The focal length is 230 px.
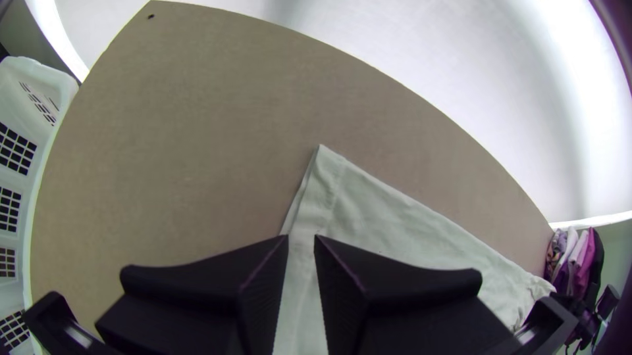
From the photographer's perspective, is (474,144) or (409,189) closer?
(409,189)

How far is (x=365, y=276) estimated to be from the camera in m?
0.052

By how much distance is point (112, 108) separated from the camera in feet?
0.385

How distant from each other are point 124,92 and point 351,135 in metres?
0.177

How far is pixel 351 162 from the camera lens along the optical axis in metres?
0.159

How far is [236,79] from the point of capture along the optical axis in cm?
14.6

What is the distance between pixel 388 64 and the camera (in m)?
0.251

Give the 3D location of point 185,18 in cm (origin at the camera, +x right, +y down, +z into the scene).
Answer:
(-10.1, -14.6, 14.3)

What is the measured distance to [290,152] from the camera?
0.148 m

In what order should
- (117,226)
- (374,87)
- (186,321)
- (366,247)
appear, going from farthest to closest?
(374,87) > (366,247) > (117,226) > (186,321)

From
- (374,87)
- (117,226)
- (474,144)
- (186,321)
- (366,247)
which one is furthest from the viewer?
(474,144)

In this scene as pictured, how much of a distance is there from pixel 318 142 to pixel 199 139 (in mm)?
79

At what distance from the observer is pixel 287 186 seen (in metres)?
0.144

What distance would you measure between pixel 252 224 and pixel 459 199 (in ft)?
0.645

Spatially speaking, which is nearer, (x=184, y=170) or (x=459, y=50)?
(x=184, y=170)

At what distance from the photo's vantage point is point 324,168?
0.499ft

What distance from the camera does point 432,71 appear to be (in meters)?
0.232

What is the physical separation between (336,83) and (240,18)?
0.104 m

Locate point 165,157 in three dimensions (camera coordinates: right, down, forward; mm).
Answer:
(-85, -16, 125)

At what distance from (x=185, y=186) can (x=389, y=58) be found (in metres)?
0.269

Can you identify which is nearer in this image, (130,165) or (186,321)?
(186,321)

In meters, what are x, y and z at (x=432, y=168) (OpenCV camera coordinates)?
(0.120, -0.012, 0.182)

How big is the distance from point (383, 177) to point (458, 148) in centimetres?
11.8
